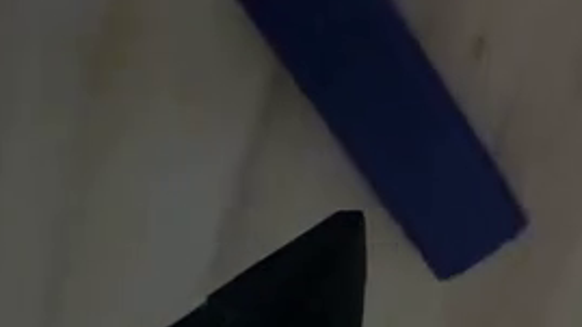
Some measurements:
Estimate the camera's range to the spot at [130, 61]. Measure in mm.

Approximately 149mm.

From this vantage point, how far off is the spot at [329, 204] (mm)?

Approximately 163mm.

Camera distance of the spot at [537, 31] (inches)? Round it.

Approximately 6in.

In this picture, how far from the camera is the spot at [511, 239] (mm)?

Approximately 163mm.

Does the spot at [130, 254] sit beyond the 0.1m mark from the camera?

Yes.

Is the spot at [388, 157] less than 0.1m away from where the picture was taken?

No.

